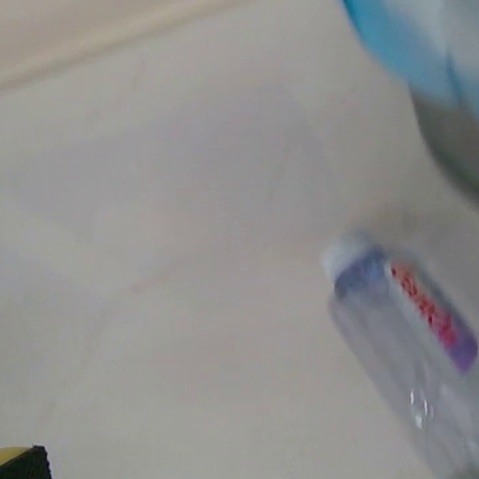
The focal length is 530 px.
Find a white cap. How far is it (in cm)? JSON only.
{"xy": [356, 243], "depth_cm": 27.6}
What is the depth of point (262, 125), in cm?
37.6
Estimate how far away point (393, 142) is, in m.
0.337
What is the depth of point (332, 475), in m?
0.280
